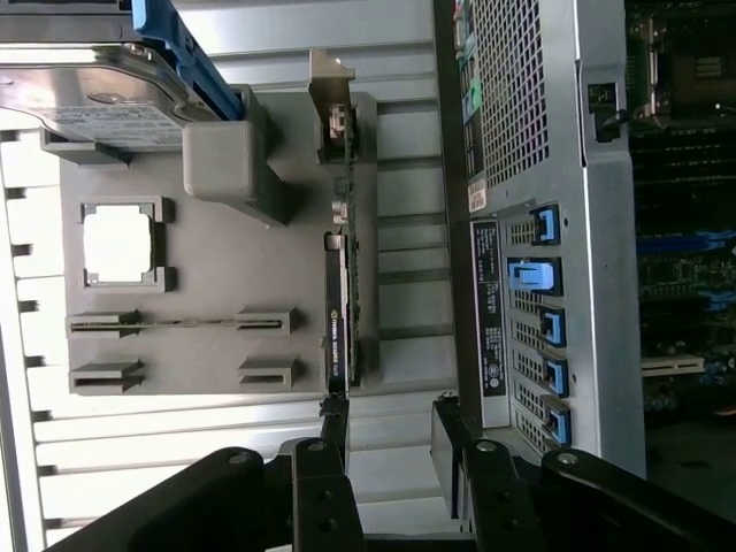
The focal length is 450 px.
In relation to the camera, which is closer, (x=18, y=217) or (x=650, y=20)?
(x=650, y=20)

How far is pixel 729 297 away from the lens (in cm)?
30.4

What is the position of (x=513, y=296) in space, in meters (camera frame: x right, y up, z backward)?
(0.095, -0.009, -0.292)

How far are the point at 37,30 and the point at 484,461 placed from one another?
20.5 centimetres

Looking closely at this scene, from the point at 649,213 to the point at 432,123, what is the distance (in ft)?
0.52

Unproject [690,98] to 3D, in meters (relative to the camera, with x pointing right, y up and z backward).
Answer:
(0.216, 0.123, -0.299)

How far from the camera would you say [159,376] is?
0.32 metres

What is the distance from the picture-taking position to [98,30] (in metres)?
0.16

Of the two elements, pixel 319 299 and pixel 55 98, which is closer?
pixel 55 98

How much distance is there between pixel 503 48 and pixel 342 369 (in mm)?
183

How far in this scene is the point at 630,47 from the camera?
0.980 feet

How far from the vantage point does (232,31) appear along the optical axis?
1.026 feet

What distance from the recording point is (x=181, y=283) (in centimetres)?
31.6

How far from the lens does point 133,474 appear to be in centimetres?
32.9

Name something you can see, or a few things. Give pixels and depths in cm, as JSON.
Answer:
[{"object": "tray", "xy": [219, 267], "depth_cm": 31.6}, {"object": "gpu", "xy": [343, 312], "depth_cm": 24.3}]

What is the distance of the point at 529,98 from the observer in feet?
0.64

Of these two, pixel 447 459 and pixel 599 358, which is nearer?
pixel 447 459

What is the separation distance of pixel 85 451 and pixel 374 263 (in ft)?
0.83
